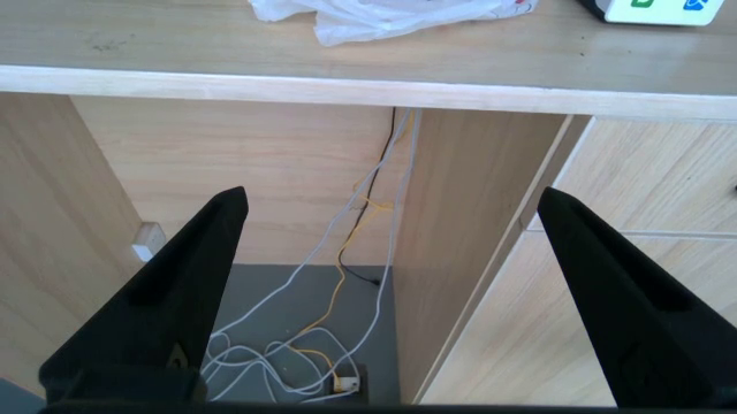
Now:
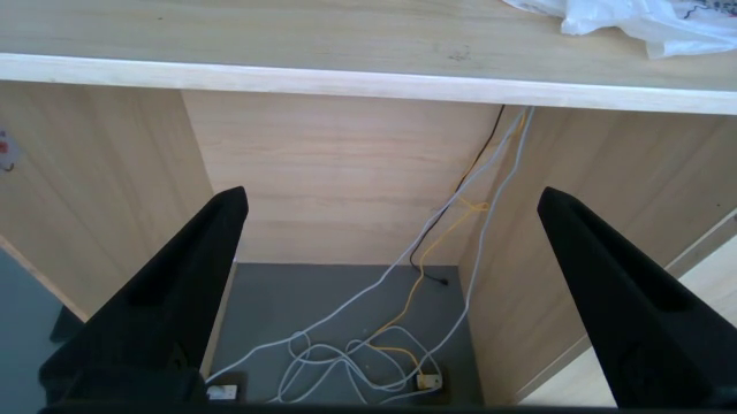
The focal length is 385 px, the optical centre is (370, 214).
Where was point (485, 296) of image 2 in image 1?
[402, 297]
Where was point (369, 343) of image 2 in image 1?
[289, 344]
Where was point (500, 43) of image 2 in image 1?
[162, 31]
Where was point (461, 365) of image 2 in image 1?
[381, 368]
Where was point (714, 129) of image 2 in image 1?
[508, 123]
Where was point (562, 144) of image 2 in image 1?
[438, 140]
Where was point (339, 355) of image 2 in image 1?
[256, 357]
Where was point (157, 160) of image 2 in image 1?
[25, 159]
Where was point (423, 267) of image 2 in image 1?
[355, 267]
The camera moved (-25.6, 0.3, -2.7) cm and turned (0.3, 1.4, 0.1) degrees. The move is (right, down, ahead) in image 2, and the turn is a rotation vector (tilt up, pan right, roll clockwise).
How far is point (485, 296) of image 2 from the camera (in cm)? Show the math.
Same point in image 1: (402, 297)
Lens distortion: small
Corrected for the turn = (402, 297) rotated by (-0.3, -1.4, -0.1) degrees = (393, 299)
Shift in x = 393 − 485 = -92 px
Pixels from centre = 393 − 370 = 23 px
Depth = (focal length × move right − pixels from centre × move ahead) / shift = (385 × (-25.6) − 23 × (-2.7)) / (-92) = (-9856 − (-62.1)) / (-92) = -9793.9 / (-92) = 106.5 cm
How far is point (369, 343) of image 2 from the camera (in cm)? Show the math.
Same point in image 1: (289, 344)
Lens distortion: small
Corrected for the turn = (289, 344) rotated by (-0.3, -1.4, -0.1) degrees = (279, 347)
Shift in x = 279 − 369 = -90 px
Pixels from centre = 279 − 370 = -91 px
Depth = (focal length × move right − pixels from centre × move ahead) / shift = (385 × (-25.6) − (-91) × (-2.7)) / (-90) = (-9856 − 245.7) / (-90) = -10101.7 / (-90) = 112.2 cm
